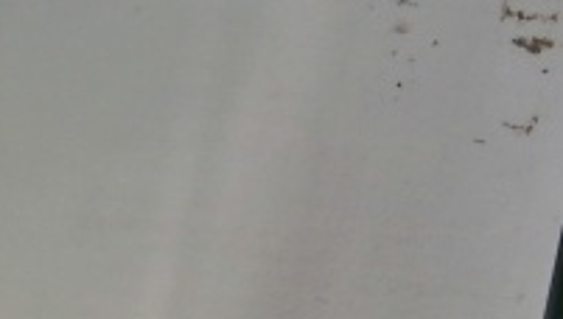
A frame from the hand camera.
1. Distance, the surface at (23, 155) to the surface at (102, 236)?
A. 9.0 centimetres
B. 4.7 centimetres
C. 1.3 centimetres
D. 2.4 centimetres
B
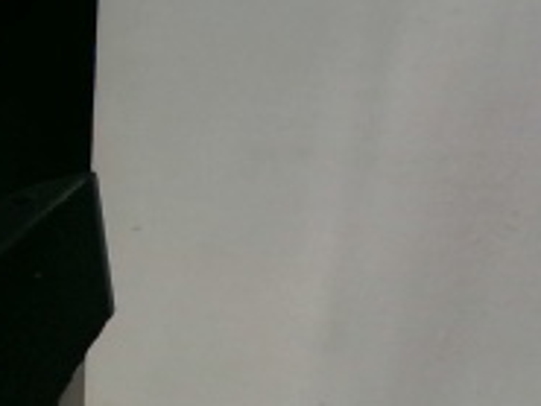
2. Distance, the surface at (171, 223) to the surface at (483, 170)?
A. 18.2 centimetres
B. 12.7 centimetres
B
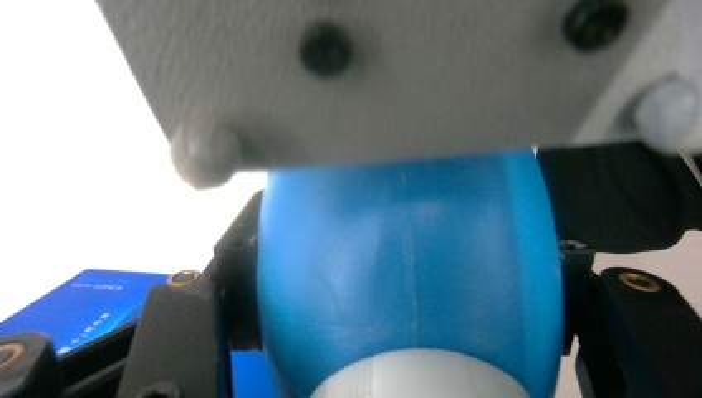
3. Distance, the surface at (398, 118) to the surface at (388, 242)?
2.2 centimetres
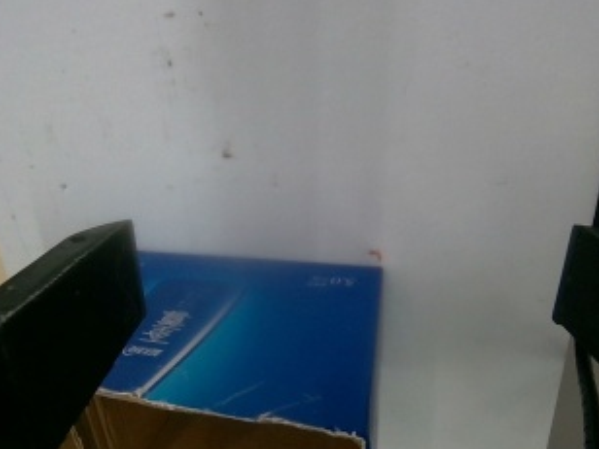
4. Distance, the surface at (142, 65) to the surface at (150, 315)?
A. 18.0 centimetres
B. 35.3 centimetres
A
